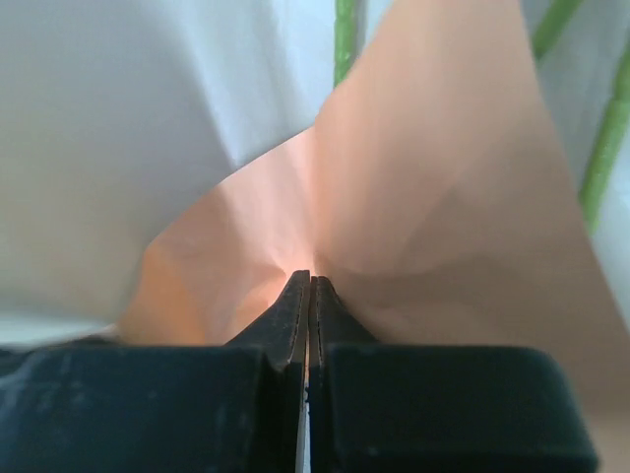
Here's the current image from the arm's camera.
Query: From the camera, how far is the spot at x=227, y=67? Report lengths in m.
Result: 0.140
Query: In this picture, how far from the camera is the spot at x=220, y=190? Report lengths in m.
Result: 0.166
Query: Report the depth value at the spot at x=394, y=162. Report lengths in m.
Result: 0.121
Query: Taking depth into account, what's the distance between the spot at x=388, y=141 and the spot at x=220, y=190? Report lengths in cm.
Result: 7.9
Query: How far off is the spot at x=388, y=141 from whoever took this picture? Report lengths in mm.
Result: 119
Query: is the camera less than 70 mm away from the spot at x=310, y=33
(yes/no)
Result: no
